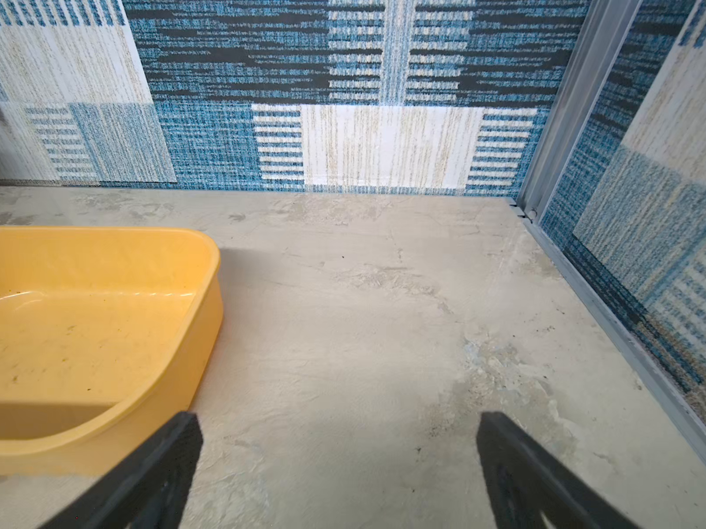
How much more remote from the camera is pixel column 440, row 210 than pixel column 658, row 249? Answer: approx. 11.9 centimetres
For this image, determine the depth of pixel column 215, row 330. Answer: approx. 23.3 centimetres
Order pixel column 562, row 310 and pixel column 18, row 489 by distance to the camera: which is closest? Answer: pixel column 18, row 489
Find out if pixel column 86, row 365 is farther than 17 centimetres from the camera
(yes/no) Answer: yes
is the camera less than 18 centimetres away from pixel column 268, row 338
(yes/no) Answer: no
